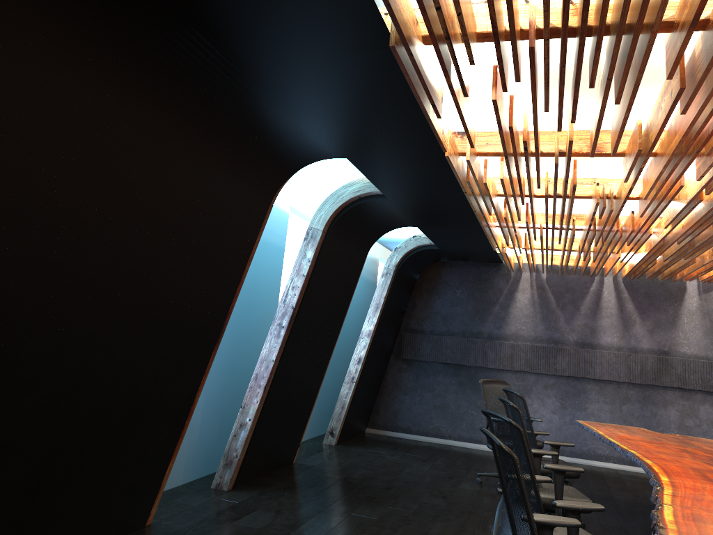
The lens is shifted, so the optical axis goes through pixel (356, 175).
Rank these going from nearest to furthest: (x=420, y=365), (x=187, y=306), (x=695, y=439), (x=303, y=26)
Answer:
(x=303, y=26)
(x=187, y=306)
(x=695, y=439)
(x=420, y=365)

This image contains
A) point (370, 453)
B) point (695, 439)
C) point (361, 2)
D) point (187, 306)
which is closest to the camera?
point (361, 2)

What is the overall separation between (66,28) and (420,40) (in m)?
1.68

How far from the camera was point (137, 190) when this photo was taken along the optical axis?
3665 mm

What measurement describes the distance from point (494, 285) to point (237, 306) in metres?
5.14

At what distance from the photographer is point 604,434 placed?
6.69 metres

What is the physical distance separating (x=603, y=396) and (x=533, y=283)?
2.03m

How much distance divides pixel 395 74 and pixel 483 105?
1.87 metres

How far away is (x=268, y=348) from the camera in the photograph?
6.32 meters

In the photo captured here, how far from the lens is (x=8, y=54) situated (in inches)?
105

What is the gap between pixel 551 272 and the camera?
10201mm

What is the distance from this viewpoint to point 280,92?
3865 mm

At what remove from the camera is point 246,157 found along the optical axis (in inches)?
180

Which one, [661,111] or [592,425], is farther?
[592,425]

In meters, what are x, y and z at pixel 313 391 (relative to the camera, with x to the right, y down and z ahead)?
(-0.53, 2.66, 7.54)

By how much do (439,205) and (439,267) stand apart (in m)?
4.68

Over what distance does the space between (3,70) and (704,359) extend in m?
10.2

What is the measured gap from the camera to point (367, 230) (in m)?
7.50

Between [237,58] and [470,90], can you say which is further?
[470,90]

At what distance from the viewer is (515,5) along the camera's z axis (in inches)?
100

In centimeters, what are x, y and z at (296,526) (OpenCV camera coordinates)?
(-51, 297, 518)

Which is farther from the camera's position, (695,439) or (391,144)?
(695,439)

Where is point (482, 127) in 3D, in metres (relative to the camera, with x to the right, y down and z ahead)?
(1.16, -0.44, 5.63)
